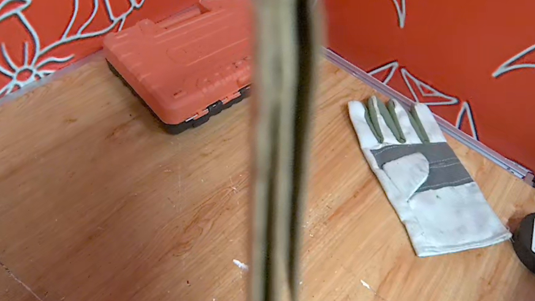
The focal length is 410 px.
<question>How long is the work glove in actual size?</question>
<answer>25.1 cm.</answer>
<question>Report the depth value at the orange tool case.</question>
<answer>60.5 cm.</answer>
<question>Work out how far the work glove is from the camera's viewpoint.</question>
<answer>55.2 cm.</answer>
